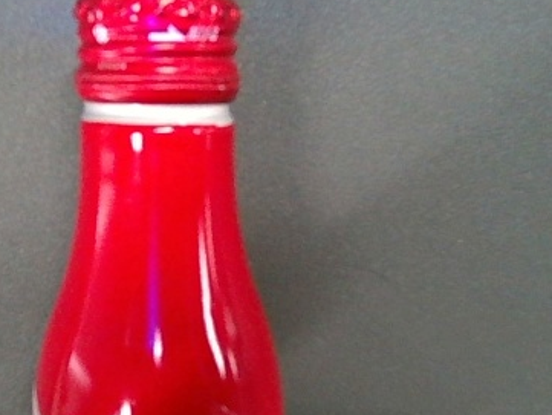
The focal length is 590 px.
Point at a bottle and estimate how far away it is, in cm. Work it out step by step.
Location: (159, 403)
Edge pixels: (54, 313), (262, 313)
Size in the image = 262 - 54 = 208 px
Physical size ≈ 3.9 cm
Distance from the camera = focal length * physical size / size in the image = 590 * 3.9 / 208 = 11.1 cm
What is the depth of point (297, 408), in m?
0.154
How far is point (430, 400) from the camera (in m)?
0.156
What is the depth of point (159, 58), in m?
0.099
